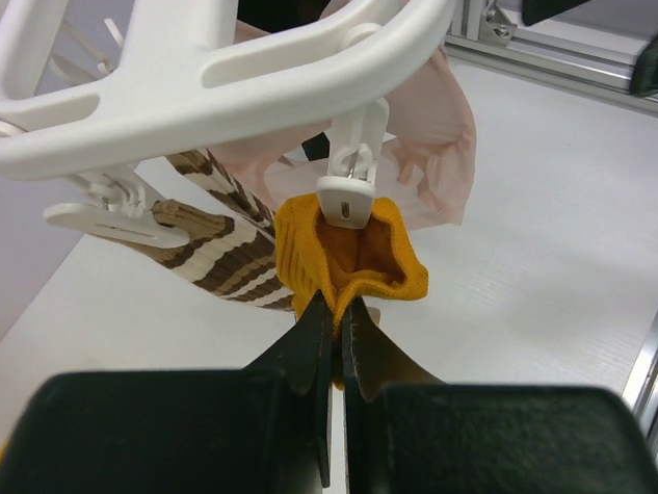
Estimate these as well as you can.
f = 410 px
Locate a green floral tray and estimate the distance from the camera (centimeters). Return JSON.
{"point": null, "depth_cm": null}
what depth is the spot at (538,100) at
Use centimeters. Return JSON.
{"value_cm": 53.2}
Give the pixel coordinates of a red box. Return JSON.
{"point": null}
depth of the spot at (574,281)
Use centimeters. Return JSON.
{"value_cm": 44.4}
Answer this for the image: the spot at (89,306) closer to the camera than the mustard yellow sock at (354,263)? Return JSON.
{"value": false}
